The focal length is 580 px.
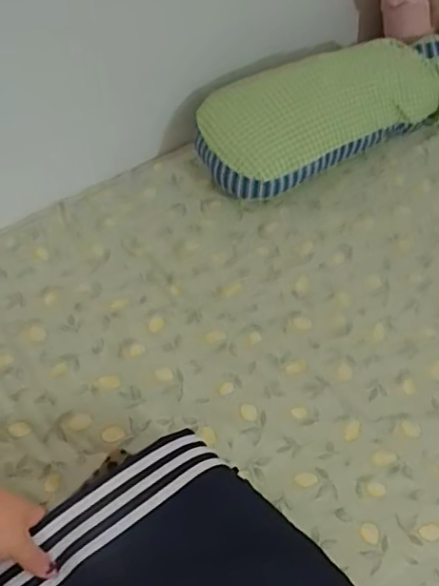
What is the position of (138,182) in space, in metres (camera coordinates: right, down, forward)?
(-0.134, -0.181, 1.009)

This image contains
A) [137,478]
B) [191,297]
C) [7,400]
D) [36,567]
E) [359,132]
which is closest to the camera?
[36,567]

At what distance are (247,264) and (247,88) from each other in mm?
300

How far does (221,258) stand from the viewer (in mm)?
896

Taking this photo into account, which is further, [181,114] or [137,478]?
[181,114]

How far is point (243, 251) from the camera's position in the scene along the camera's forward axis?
0.898 m

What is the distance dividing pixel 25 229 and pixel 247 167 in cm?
35.9

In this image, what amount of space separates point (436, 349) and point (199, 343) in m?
0.331

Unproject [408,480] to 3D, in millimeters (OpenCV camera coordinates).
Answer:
(232, 230, 681)

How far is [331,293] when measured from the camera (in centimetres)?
84.7

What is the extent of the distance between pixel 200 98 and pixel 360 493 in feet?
2.236

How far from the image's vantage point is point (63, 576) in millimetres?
503

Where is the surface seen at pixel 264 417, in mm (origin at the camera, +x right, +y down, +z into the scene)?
(57, 158, 719)

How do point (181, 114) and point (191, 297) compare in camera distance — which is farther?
point (181, 114)

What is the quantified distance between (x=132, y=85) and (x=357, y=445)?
1.939ft

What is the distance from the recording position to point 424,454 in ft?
2.302

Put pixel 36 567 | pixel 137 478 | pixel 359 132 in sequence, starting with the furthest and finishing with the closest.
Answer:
pixel 359 132 > pixel 137 478 > pixel 36 567

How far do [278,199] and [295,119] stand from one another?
132 millimetres

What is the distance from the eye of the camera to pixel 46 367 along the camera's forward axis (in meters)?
0.761

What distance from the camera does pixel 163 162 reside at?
103.8 cm

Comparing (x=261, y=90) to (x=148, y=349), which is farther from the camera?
(x=261, y=90)

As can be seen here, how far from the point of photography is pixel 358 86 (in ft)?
3.223

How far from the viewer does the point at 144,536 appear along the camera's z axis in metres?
0.520
